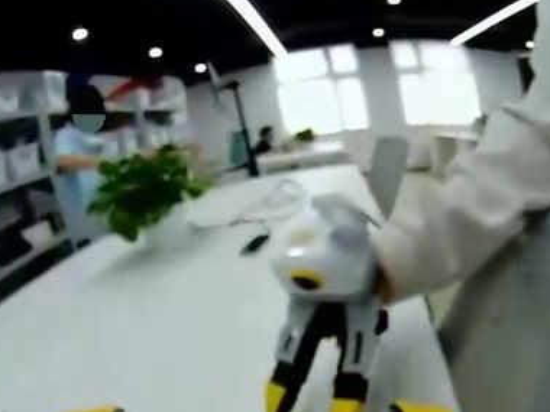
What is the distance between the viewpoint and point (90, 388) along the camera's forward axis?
0.31 metres

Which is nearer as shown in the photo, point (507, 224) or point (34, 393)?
point (507, 224)

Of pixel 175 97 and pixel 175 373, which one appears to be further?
pixel 175 97

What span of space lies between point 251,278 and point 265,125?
4983 millimetres

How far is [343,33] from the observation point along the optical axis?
15.495 feet

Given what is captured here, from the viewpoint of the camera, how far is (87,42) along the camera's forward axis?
2.98 m

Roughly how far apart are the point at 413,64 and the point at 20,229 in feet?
19.31

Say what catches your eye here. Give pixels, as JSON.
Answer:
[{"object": "person", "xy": [80, 153]}]

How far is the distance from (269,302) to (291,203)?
672mm

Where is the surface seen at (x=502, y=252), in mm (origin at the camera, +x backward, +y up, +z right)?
(-269, -36, 251)

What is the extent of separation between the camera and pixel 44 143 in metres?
1.92

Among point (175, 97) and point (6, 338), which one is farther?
point (175, 97)

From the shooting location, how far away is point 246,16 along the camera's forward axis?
3.16 metres

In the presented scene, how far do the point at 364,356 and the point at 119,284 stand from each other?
25.59 inches

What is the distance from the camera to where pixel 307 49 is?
494.3 centimetres

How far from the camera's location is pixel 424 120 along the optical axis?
15.592ft

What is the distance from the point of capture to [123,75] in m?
3.66

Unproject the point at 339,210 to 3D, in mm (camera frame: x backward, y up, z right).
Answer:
(-218, -2, 46)
